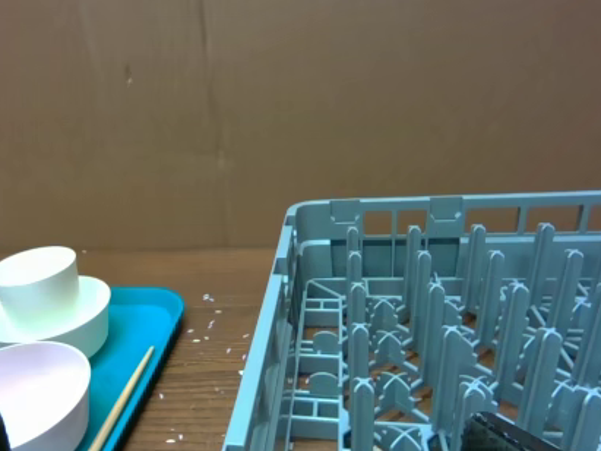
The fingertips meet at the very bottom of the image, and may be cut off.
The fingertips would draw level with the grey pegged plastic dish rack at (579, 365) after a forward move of 20.0 cm.
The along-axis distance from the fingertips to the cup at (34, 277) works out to 28.9 cm.
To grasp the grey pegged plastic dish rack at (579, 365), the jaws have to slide right.
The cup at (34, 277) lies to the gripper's left.
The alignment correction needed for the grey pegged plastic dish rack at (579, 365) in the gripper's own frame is 24.2 cm right and 13.2 cm down.
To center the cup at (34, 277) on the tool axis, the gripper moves 17.1 cm left and 10.9 cm down.
